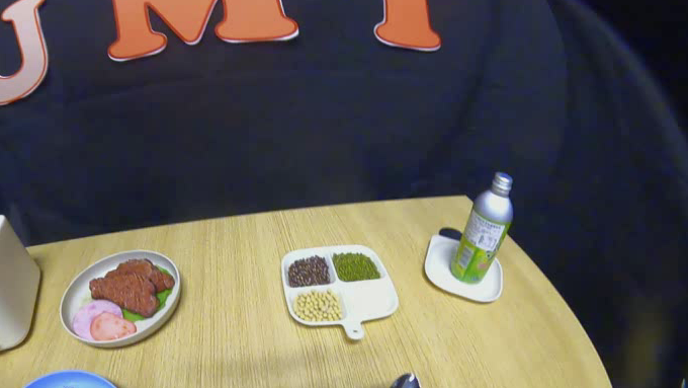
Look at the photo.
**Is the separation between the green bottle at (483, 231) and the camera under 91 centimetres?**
yes

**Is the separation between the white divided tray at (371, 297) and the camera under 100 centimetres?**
yes

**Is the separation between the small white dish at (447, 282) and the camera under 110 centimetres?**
yes

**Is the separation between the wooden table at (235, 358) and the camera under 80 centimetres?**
yes

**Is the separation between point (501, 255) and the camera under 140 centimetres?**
yes

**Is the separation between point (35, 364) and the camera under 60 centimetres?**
yes

